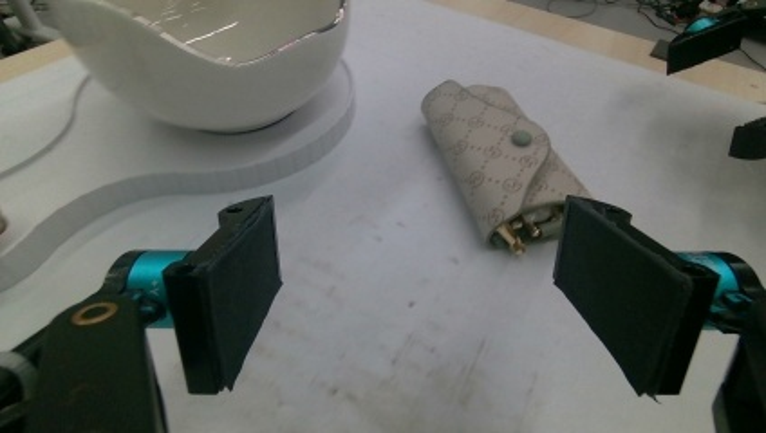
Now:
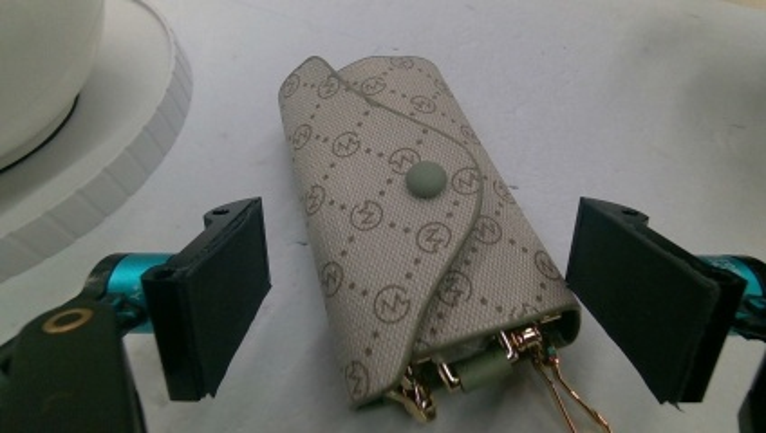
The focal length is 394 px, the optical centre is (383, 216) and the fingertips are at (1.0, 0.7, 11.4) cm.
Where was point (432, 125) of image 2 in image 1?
[520, 116]
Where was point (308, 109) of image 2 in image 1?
[448, 105]
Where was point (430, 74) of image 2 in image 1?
[509, 97]
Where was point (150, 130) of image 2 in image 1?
[347, 115]
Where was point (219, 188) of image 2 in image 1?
[385, 148]
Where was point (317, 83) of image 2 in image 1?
[453, 93]
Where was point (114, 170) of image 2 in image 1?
[330, 132]
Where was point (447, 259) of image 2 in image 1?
[536, 170]
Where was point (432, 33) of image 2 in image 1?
[499, 78]
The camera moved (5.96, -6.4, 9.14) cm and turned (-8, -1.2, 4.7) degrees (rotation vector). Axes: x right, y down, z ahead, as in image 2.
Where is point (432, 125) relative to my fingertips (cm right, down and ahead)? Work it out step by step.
Same point in image 1: (520, 116)
Lens distortion: small
Without the rotation = (520, 116) rotated by (8, 1.2, -4.7) degrees = (525, 42)
Disparity in x = 525 - 432 = 93 px
Pixels from centre = 525 - 383 = 142 px
Depth = (focal length * move right - pixels from centre * move ahead) / disparity = (394 * 5.96 - 142 * 9.14) / 93 = (2348.24 - 1297.88) / 93 = 1050.36 / 93 = 11.3 cm
Right of the camera = (x - centre x) * depth / focal length = (432 - 383) * 11.3 / 394 = 1.4 cm
Down from the camera = (y - centre y) * depth / focal length = (125 - 216) * 11.3 / 394 = -2.6 cm
From the fingertips = (right, down, depth) - fingertips = (1.4, -2.6, 11.3) - (1.0, 0.7, 11.4) = (0.4, -3.3, -0.1) cm
Would closing now pinch that exact spot? no
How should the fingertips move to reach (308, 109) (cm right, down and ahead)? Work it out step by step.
Same point in image 1: (448, 105)
Lens distortion: small
Without the rotation = (448, 105) rotated by (8, 1.2, -4.7) degrees = (448, 37)
Disparity in x = 448 - 308 = 140 px
Pixels from centre = 448 - 383 = 65 px
Depth = (focal length * move right - pixels from centre * move ahead) / disparity = (394 * 5.96 - 65 * 9.14) / 140 = (2348.24 - 594.1) / 140 = 1754.14 / 140 = 12.5 cm
Right of the camera = (x - centre x) * depth / focal length = (308 - 383) * 12.5 / 394 = -2.4 cm
Down from the camera = (y - centre y) * depth / focal length = (109 - 216) * 12.5 / 394 = -3.4 cm
From the fingertips = (right, down, depth) - fingertips = (-2.4, -3.4, 12.5) - (1.0, 0.7, 11.4) = (-3.4, -4.1, 1.1) cm
Would closing now pinch that exact spot? no
